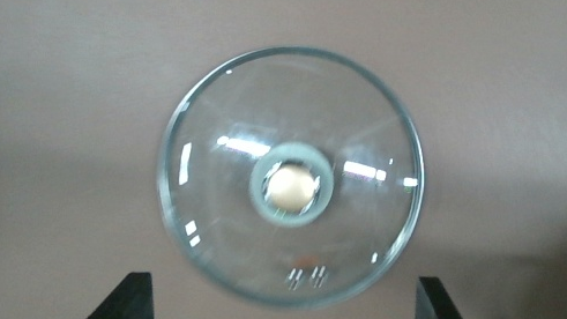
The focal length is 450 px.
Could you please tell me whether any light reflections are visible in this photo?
Yes, several bright ones.
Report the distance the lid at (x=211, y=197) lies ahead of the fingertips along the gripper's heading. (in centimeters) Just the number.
24
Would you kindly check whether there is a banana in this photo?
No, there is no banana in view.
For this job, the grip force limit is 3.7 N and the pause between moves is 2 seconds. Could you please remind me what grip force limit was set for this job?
The grip force limit is 3.7 N.
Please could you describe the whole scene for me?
A round, clear glass lid with a pale knob at its centre rests on a plain brownish-grey surface. Bright reflections show on the glass, and two dark gripper tips are visible at the bottom edge of the photo.
